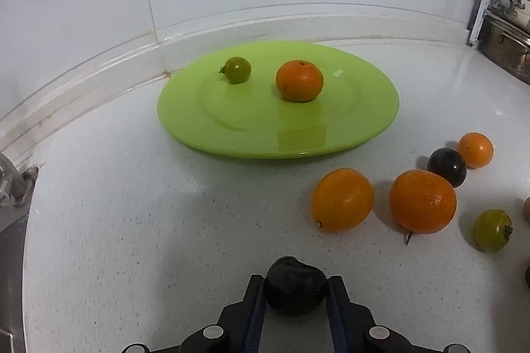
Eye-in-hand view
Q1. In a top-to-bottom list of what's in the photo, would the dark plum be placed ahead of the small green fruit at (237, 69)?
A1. No.

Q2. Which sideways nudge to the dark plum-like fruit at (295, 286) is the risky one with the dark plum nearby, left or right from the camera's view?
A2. Right.

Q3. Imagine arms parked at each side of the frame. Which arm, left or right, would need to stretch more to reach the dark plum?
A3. Left.

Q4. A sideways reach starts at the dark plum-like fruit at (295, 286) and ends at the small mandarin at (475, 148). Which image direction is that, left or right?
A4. Right.

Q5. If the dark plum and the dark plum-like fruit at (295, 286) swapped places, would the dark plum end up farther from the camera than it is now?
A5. No.

